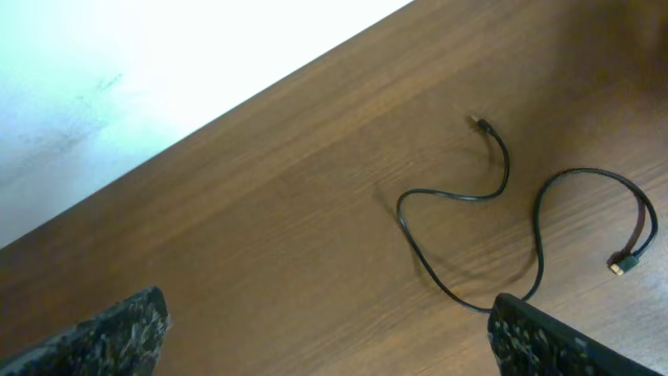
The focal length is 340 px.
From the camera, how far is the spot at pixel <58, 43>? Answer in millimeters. The spot at pixel <58, 43> is at a depth of 352 millimeters.
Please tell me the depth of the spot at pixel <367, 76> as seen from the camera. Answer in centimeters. Seen from the camera, the spot at pixel <367, 76> lies at a depth of 54.1 centimeters.
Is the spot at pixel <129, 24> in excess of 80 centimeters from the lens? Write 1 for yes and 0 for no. 0
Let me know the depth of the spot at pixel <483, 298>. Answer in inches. Seen from the camera, the spot at pixel <483, 298> lies at a depth of 17.1 inches.
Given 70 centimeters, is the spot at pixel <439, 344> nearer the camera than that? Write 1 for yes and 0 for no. 1
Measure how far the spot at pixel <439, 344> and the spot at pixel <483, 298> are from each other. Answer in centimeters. The distance of the spot at pixel <439, 344> from the spot at pixel <483, 298> is about 8.2 centimeters.
